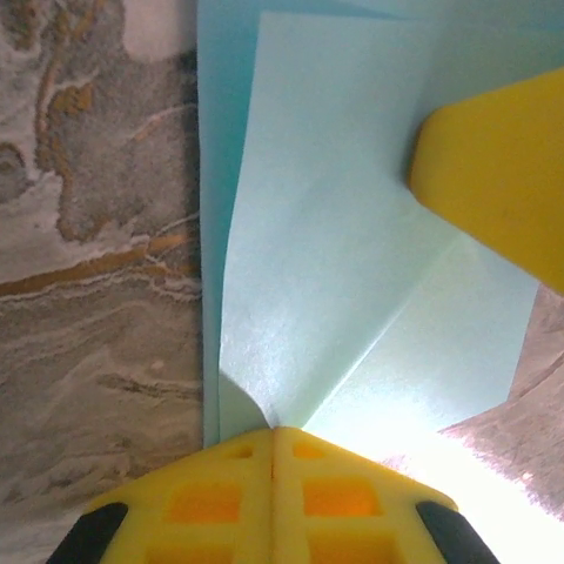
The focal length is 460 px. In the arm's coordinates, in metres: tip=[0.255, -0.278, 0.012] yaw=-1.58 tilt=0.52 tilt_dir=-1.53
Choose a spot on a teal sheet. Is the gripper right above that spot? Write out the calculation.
Teal sheet: at (369, 317)
Spot straight below the gripper: (265, 452)
Gap right in the image ≈ 0.024 m
Gap up in the image ≈ 0.026 m
Image right, in the arm's axes = (cos(yaw), sin(yaw)) = (cos(-1.58), sin(-1.58)) = (-0.009, -1.000)
Image up, in the arm's axes = (-sin(yaw), cos(yaw)) = (1.000, -0.009)
Move = gap right · image right + gap up · image up = 0.024 · (-0.009, -1.000) + 0.026 · (1.000, -0.009) = (0.026, -0.024) m
New position = tip + move = (0.255, -0.278) + (0.026, -0.024) = (0.281, -0.302) m
Length of the move = √(0.026² + (-0.024)²) = 0.035 m
Lined up (within 0.02 m)? 0.035 ≥ 0.02, so no
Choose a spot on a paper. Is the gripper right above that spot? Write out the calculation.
Paper: at (226, 24)
Spot straight below the gripper: (265, 452)
Gap right in the image ≈ -0.007 m
Gap up in the image ≈ 0.077 m
Image right, in the arm's axes = (cos(yaw), sin(yaw)) = (cos(-1.58), sin(-1.58)) = (-0.009, -1.000)
Image up, in the arm's axes = (-sin(yaw), cos(yaw)) = (1.000, -0.009)
Move = gap right · image right + gap up · image up = -0.007 · (-0.009, -1.000) + 0.077 · (1.000, -0.009) = (0.077, 0.006) m
New position = tip + move = (0.255, -0.278) + (0.077, 0.006) = (0.332, -0.272) m
Length of the move = √(0.077² + 0.006²) = 0.077 m
Lined up (within 0.02 m)? 0.077 ≥ 0.02, so no
